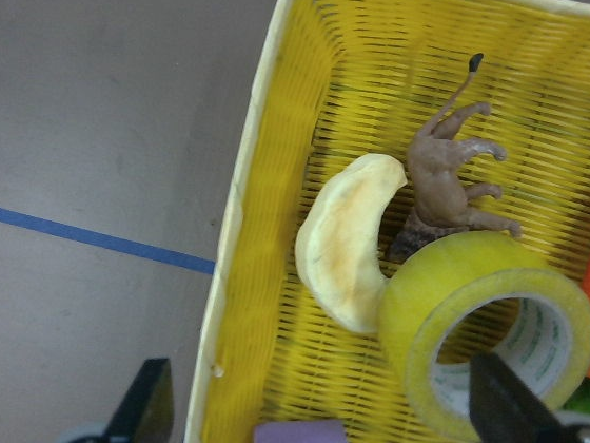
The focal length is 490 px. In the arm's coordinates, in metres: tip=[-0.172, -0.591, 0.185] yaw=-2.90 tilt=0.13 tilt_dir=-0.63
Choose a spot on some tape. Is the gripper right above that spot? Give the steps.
Tape: pixel (467, 271)
Going straight down, the gripper lands at: (322, 290)
Offset right in the picture ≈ 0.076 m
Offset up in the picture ≈ 0.014 m
Picture right, in the arm's axes = (cos(yaw), sin(yaw)) = (cos(-2.90), sin(-2.90)) = (-0.971, -0.239)
Picture up, in the arm's axes = (-sin(yaw), cos(yaw)) = (0.239, -0.971)
Move = offset right × picture right + offset up × picture up = 0.076 × (-0.971, -0.239) + 0.014 × (0.239, -0.971) = (-0.070, -0.032) m
Target = tip + move = (-0.172, -0.591) + (-0.070, -0.032) = (-0.242, -0.623) m
Distance to move = √((-0.070)² + (-0.032)²) = 0.077 m
Lined up (within 0.02 m)? 0.077 ≥ 0.02, so no
